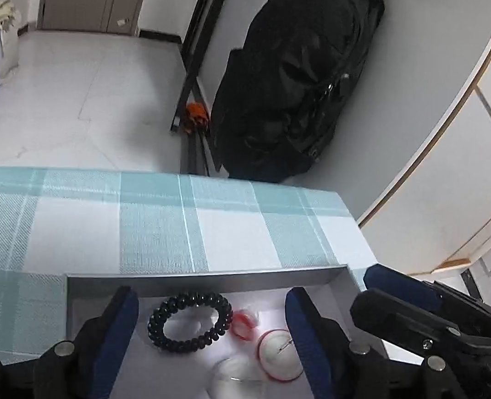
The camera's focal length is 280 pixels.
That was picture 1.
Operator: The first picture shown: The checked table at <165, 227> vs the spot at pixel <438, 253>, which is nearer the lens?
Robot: checked table at <165, 227>
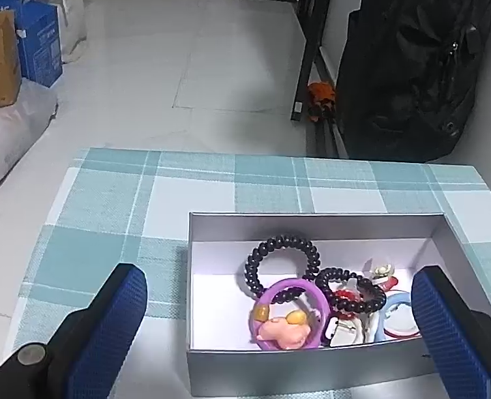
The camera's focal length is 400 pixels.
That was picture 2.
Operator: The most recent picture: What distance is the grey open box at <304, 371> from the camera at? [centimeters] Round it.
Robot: 20
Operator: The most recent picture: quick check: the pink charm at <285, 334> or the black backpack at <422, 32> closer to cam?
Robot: pink charm
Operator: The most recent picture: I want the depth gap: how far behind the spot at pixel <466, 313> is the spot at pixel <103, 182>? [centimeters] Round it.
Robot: 27
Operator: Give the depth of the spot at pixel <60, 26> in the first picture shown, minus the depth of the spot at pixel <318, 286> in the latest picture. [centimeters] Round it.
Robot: 133
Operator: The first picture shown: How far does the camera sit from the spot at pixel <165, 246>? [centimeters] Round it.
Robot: 22
